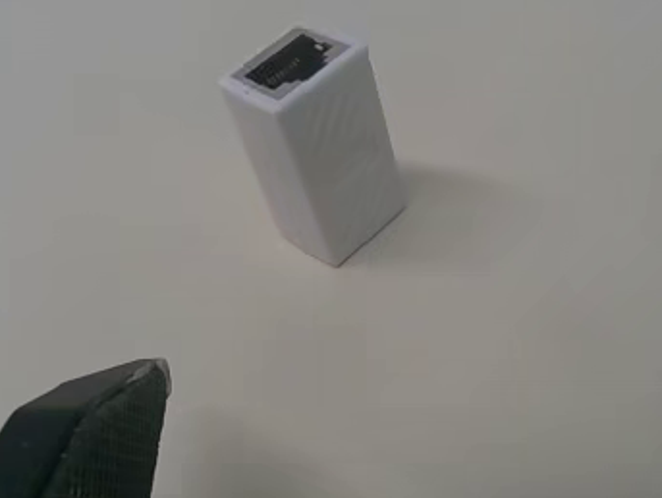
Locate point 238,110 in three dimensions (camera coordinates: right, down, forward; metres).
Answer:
(-0.014, -0.021, 0.121)

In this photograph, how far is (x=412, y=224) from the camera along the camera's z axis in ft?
0.456

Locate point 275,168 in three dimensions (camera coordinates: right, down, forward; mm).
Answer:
(-9, -13, 126)

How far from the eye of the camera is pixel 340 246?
13.4 cm

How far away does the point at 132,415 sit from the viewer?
86 mm

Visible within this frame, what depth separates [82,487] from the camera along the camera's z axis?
2.77 inches

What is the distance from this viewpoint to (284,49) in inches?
4.83

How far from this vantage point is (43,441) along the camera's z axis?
0.070 meters

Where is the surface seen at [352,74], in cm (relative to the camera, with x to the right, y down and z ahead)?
(0.3, -2.7, 11.9)

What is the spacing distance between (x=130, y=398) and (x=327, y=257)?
55 millimetres

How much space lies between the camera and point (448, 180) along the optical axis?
144 mm

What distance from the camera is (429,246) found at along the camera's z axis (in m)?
0.135

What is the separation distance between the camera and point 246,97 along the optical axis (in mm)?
117

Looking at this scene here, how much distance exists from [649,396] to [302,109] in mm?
65
